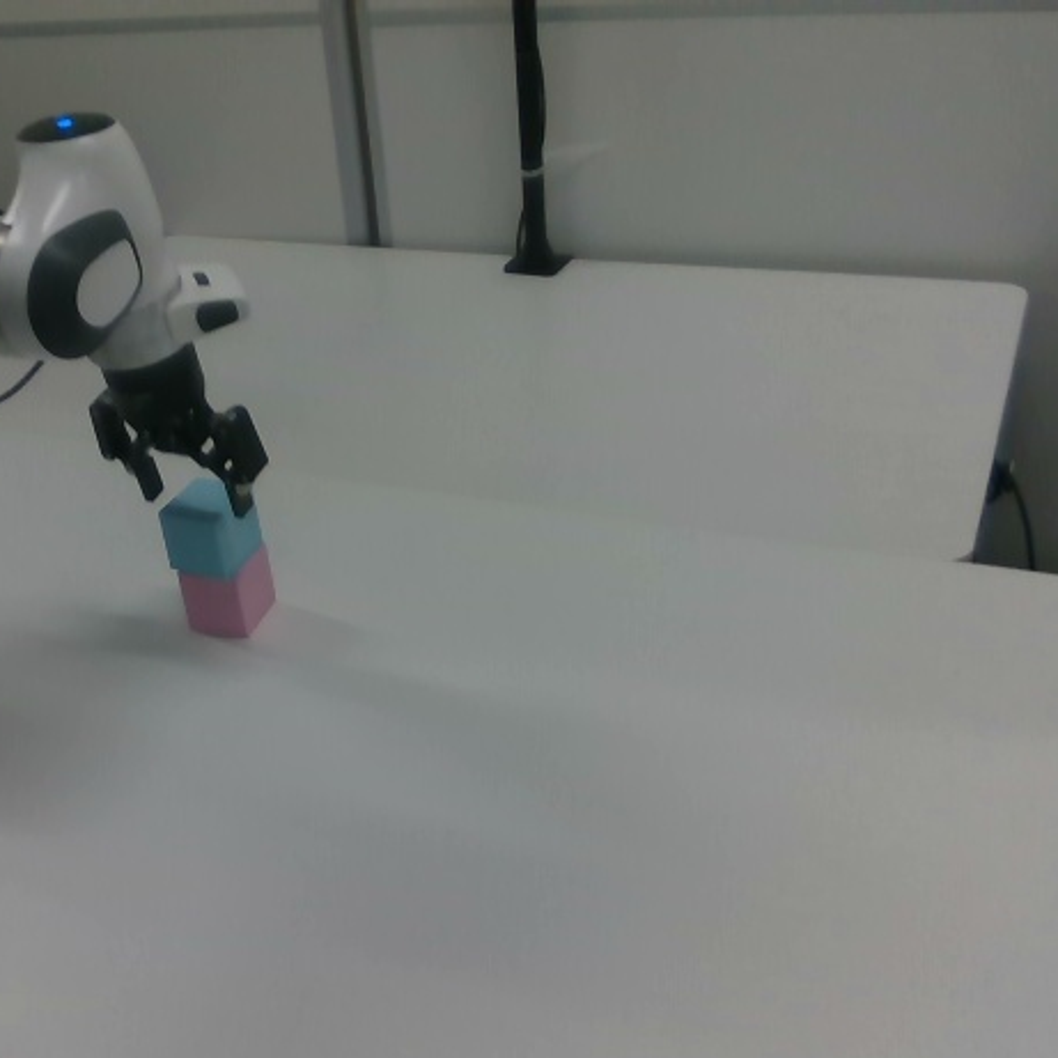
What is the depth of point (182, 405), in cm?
107.8
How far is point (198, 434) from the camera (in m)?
1.102
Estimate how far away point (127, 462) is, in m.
1.168
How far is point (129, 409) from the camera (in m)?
1.077
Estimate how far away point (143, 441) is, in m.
1.129
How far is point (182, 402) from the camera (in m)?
1.078
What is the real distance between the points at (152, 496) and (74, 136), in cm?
35.1
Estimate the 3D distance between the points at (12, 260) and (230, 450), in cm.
25.6
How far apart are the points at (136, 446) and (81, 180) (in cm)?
26.3
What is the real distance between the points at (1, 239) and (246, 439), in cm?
26.5
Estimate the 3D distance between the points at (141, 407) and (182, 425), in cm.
4.4
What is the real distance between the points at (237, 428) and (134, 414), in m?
0.080
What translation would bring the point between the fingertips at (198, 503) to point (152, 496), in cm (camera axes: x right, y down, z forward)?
-4.1, -0.6, 1.5
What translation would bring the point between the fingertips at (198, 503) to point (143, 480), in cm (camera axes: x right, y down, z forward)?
-4.7, -1.9, -0.1
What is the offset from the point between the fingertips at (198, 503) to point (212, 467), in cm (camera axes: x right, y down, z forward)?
1.7, -2.7, -6.4
